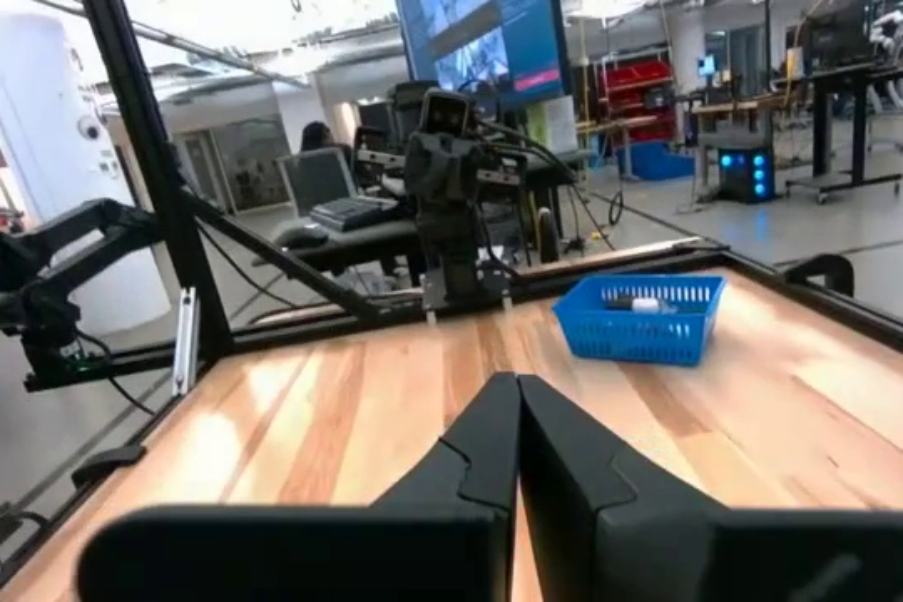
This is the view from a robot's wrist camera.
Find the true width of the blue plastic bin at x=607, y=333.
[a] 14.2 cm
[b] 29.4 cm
a
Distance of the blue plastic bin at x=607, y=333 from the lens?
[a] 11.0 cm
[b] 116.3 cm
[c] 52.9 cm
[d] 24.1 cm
c
